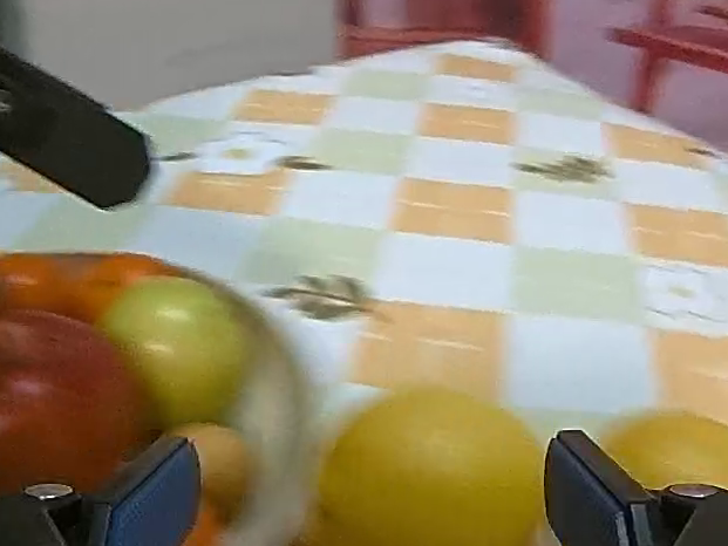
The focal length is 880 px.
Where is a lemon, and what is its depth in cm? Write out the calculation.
Location: (428, 490)
Opposite edges: (322, 464), (533, 534)
Apparent size = √((533 - 322)² + (534 - 464)²) = 222 px
Real size ≈ 5.2 cm
Distance = focal length · real size / apparent size = 880 · 5.2 / 222 = 20.6 cm
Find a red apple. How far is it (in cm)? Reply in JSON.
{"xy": [5, 400], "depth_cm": 18.8}
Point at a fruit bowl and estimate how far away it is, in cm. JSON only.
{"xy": [272, 410], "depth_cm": 24.6}
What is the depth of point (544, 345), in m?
0.314
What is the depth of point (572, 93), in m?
0.555
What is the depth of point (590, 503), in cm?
10.9
